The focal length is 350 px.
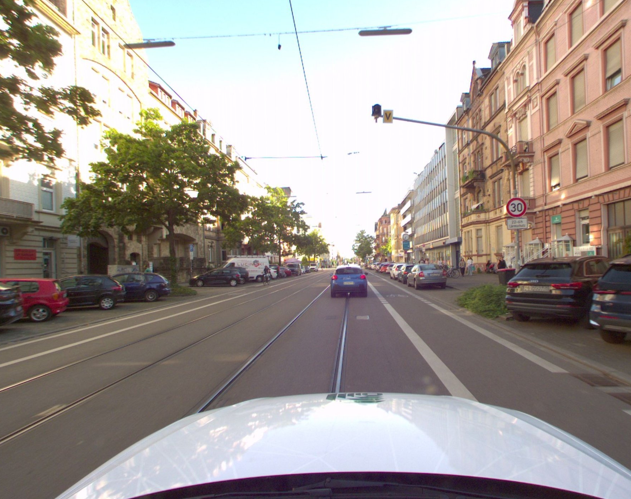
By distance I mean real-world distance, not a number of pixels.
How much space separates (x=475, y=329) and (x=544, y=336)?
4.82 feet

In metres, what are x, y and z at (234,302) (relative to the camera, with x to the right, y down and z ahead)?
(-3.56, 2.38, 15.99)

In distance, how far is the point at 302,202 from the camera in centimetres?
4980

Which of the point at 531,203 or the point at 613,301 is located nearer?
the point at 613,301

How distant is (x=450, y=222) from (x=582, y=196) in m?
25.5

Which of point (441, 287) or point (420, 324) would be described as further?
point (441, 287)

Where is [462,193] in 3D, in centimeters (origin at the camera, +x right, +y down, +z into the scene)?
(1647, -607, 3716)

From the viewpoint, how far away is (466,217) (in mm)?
32666

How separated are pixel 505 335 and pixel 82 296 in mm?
15315

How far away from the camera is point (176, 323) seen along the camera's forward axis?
10.4m

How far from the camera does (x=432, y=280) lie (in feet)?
60.1

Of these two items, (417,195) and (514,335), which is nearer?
(514,335)

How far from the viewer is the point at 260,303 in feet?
48.4

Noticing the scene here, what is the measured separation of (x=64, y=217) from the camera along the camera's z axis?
20.2 meters

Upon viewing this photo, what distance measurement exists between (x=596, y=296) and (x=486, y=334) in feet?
7.31

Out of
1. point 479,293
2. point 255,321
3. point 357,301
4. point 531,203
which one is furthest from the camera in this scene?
point 531,203

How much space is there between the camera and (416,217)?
63.9m

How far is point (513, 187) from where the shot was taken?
24.9 m

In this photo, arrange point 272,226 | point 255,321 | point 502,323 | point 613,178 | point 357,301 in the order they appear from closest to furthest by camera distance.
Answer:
point 502,323, point 255,321, point 357,301, point 613,178, point 272,226

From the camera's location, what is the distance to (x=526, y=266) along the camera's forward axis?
26.2 ft

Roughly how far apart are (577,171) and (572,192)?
112 centimetres

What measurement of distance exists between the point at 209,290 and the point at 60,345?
56.7ft

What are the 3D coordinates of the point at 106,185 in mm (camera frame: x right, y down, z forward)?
(-9552, -2916, 17256)
